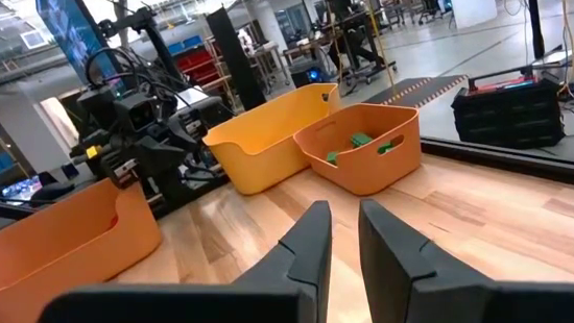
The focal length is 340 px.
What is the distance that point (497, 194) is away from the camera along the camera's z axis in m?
0.36

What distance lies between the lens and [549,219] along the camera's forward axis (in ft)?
0.99

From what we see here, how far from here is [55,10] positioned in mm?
1189

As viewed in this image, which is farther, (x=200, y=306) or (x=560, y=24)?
(x=560, y=24)

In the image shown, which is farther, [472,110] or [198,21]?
[198,21]

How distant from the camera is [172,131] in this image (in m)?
0.56

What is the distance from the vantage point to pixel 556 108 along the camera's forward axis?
5.807 ft

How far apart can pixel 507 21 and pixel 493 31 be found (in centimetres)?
33.7

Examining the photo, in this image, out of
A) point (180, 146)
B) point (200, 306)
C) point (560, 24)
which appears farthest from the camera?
point (560, 24)

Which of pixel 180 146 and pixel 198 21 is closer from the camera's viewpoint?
pixel 180 146

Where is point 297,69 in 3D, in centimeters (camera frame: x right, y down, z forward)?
(16.9, -135.7, 495.0)

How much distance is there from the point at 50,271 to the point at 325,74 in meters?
4.81

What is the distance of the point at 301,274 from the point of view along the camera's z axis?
63mm

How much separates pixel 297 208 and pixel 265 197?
0.344 feet

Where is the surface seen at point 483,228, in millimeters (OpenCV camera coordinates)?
(198, 68, 326)

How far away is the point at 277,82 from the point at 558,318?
527.3 centimetres

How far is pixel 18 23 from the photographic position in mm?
4524

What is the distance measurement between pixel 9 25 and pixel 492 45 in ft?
19.77

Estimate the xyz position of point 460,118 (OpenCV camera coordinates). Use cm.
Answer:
(107.6, -26.8, 201.3)

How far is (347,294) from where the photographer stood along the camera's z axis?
32.3 centimetres

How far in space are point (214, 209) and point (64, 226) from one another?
292 millimetres

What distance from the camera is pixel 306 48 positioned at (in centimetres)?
493.7

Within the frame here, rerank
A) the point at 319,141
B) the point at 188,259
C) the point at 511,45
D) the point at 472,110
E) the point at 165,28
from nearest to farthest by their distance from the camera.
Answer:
the point at 188,259, the point at 319,141, the point at 472,110, the point at 511,45, the point at 165,28
